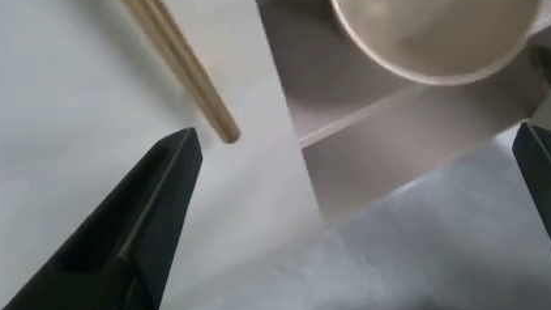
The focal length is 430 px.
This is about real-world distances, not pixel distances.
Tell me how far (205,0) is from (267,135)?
12.9 cm

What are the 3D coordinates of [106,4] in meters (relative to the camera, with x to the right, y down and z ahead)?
(-0.059, -0.053, 0.160)

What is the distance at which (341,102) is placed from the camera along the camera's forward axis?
408 millimetres

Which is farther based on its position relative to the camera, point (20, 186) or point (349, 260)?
point (349, 260)

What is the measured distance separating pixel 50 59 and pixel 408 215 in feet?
2.14

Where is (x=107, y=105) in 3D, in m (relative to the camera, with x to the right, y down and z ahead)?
(-0.074, -0.022, 0.202)

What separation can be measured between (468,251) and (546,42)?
36.1 cm

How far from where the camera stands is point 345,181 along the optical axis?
2.171 feet

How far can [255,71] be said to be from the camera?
0.23 metres

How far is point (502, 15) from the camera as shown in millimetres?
279

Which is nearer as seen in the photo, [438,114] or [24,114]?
[24,114]

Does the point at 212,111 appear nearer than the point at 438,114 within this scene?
Yes

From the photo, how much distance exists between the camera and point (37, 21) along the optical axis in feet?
0.51

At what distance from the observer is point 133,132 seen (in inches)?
8.94

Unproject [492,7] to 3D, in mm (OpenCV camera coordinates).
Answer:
(154, -105, 287)

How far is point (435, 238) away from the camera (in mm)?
712

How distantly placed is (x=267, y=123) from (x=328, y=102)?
0.14m

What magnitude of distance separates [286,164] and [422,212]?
46.0cm

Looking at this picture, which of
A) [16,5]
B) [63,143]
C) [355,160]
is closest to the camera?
[16,5]

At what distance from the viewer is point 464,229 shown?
716 mm

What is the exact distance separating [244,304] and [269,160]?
18.47 inches

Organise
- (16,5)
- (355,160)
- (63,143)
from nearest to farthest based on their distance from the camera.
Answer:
(16,5), (63,143), (355,160)

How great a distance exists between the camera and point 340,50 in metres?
0.42
